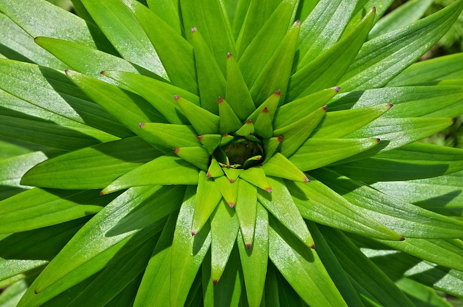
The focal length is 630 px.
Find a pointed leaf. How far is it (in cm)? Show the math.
Pixel: (186, 250)
Endpoints: (179, 304), (194, 187)
Size in the image = sqrt((194 - 179)^2 + (304 - 187)^2) = 118 px
Actual size ≈ 5.1 cm
Depth = focal length * actual size / size in the image = 630 * 5.1 / 118 = 27.2 cm
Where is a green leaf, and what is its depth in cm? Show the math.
Pixel: (105, 239)
Endpoints: (19, 304), (182, 187)
Size in the image = sqrt((182 - 19)^2 + (304 - 187)^2) = 201 px
Actual size ≈ 9.0 cm
Depth = focal length * actual size / size in the image = 630 * 9.0 / 201 = 28.2 cm
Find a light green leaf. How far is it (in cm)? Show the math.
Pixel: (92, 165)
Endpoints: (22, 182), (158, 150)
Size in the image = sqrt((158 - 22)^2 + (182 - 150)^2) = 140 px
Actual size ≈ 6.3 cm
Depth = focal length * actual size / size in the image = 630 * 6.3 / 140 = 28.4 cm
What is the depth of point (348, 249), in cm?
32.3
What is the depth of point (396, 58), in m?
0.30
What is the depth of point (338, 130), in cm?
28.3
